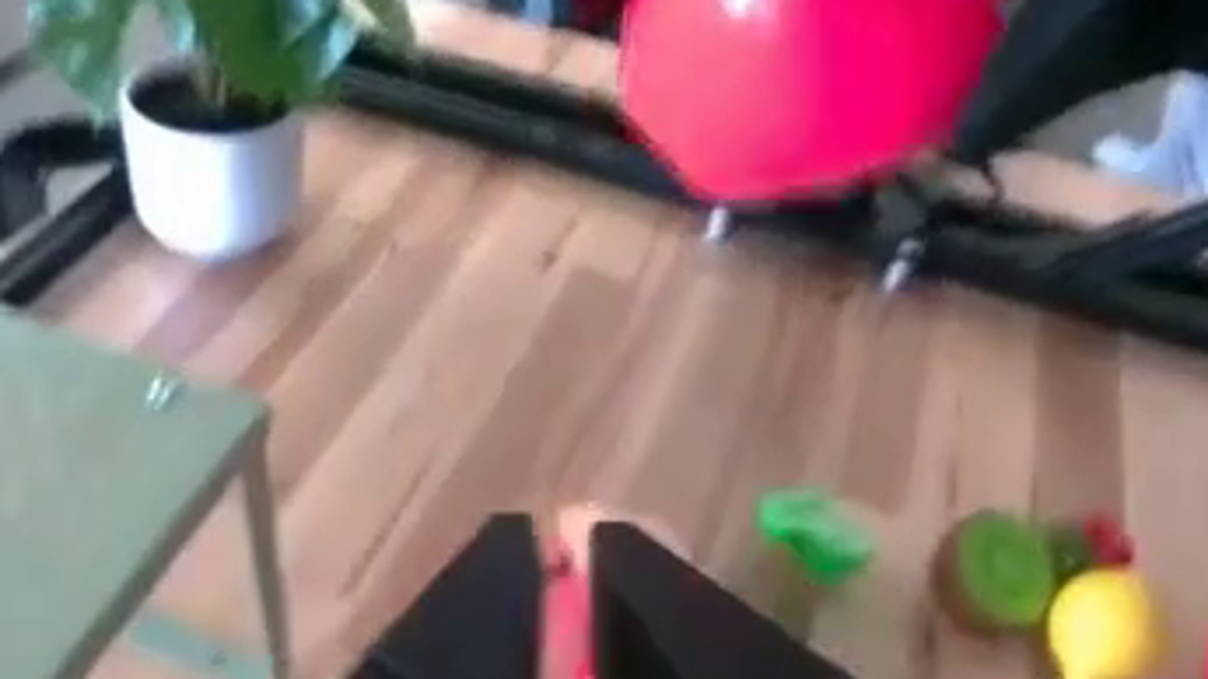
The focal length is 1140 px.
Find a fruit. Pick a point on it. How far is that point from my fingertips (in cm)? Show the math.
Where the fingertips would meet: at (560, 589), depth ≈ 11.0 cm
Fruit: at (1104, 631), depth ≈ 44.7 cm
Ahead = object depth − fingertip depth = 44.7 − 11.0 = 33.7 cm
Right of the fingertips ≈ 24.8 cm
Down from the fingertips ≈ 7.7 cm
Straight-line distance = √(ahead² + right² + down²) = √(33.7² + 24.8² + 7.7²) = 42.5 cm
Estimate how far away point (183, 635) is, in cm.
44.8
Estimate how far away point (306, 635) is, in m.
0.458
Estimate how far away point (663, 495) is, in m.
0.530
